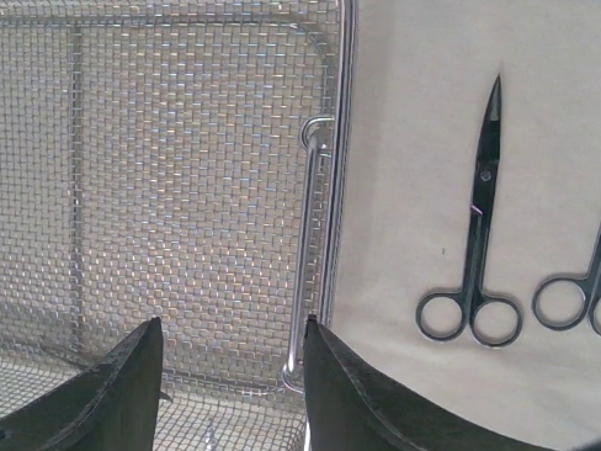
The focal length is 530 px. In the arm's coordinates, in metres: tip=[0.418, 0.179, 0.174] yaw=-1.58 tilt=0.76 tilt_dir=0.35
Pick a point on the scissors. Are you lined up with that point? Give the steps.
Scissors: pixel (592, 284)
Spot straight below the gripper: (320, 250)
Offset right in the picture ~ 0.135 m
Offset up in the picture ~ -0.011 m
Picture right, in the arm's axes = (cos(yaw), sin(yaw)) = (cos(-1.58), sin(-1.58)) = (-0.009, -1.000)
Picture up, in the arm's axes = (-sin(yaw), cos(yaw)) = (1.000, -0.009)
Move = offset right * picture right + offset up * picture up = 0.135 * (-0.009, -1.000) + (-0.011) * (1.000, -0.009) = (-0.012, -0.135) m
Goal = tip + move = (0.418, 0.179) + (-0.012, -0.135) = (0.406, 0.044) m
Length of the move = sqrt((-0.012)**2 + (-0.135)**2) = 0.136 m
Lined up (within 0.02 m)? 0.136 >= 0.02, so no
